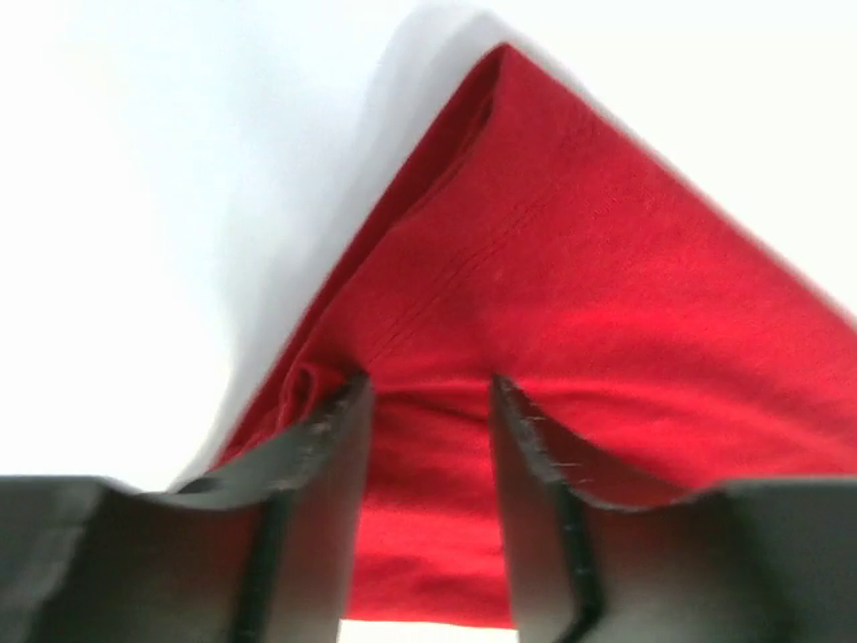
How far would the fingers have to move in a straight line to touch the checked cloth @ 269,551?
no checked cloth visible

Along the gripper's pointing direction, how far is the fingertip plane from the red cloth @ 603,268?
20mm

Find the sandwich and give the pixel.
can't see any sandwich

